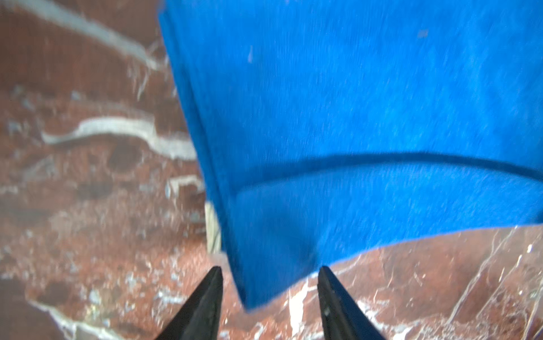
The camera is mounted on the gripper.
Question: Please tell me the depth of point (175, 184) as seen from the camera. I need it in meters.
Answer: Around 0.102 m.

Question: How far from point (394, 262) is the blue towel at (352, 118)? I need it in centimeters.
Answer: Around 12.1 cm.

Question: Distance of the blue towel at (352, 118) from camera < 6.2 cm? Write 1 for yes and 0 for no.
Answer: 0

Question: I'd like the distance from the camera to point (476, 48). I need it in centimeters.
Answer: Around 10.5 cm.

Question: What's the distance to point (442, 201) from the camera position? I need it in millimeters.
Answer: Around 119 mm.

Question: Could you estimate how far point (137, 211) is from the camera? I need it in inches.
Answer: Around 4.0 in.

